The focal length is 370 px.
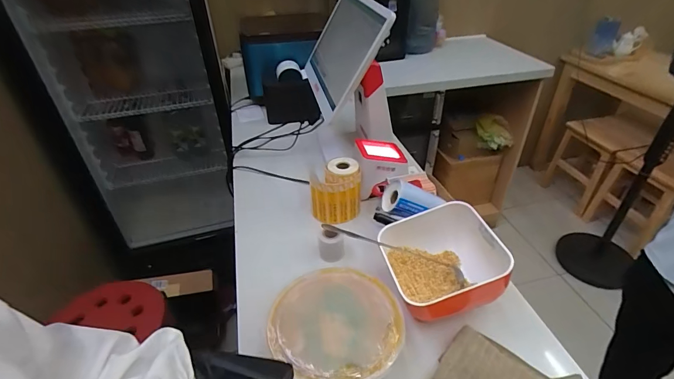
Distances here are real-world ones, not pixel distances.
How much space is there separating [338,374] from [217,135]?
4.212 ft

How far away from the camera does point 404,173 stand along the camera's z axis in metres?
0.801

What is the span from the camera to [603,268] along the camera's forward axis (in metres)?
1.764

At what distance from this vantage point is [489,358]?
49.2 centimetres

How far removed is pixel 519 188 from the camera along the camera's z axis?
7.284 ft

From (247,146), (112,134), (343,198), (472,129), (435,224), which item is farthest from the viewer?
(472,129)

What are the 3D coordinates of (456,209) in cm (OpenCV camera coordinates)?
(20.2, 3.3, 61.7)

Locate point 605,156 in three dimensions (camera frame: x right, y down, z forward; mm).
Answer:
(1368, -169, 1858)

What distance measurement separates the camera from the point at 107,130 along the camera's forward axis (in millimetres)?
1562

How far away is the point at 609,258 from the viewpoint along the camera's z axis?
69.31 inches

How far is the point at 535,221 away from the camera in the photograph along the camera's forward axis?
211.6cm

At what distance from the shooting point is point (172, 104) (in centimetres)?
140.3

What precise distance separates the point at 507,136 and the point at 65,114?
71.69 inches

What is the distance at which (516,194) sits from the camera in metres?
2.186

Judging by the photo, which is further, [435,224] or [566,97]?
[566,97]

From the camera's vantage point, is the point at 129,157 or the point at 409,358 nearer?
the point at 409,358

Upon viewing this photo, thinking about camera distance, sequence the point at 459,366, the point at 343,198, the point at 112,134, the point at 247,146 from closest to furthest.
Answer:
the point at 459,366, the point at 343,198, the point at 247,146, the point at 112,134

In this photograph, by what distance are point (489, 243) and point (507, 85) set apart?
3.829 feet

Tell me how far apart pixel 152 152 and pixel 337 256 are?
1.380 meters

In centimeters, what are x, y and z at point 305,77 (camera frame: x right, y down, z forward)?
(-10.0, -34.8, 113.9)

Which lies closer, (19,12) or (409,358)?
(409,358)

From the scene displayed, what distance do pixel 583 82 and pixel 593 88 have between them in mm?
75

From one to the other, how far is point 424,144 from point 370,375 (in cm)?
148.7
